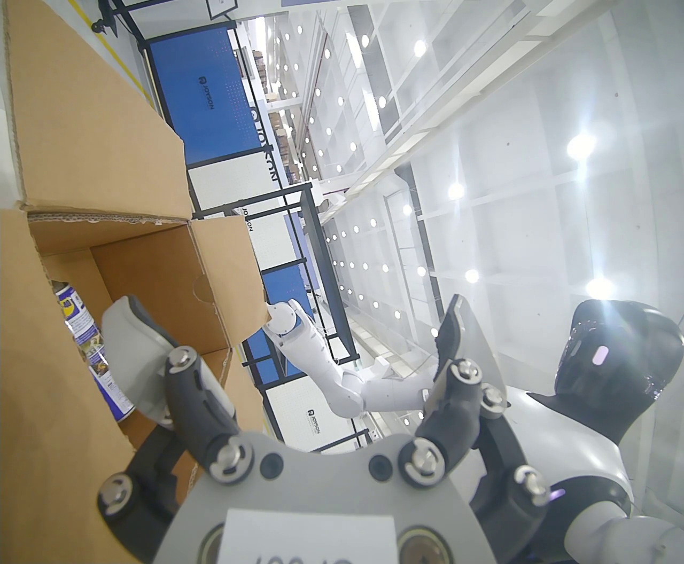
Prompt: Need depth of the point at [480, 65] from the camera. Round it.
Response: 3.5 m from the camera.

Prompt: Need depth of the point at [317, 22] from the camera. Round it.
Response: 5.4 m from the camera.

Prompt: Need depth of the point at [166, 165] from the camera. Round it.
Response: 0.3 m from the camera.

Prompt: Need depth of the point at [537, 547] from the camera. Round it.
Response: 0.3 m from the camera.

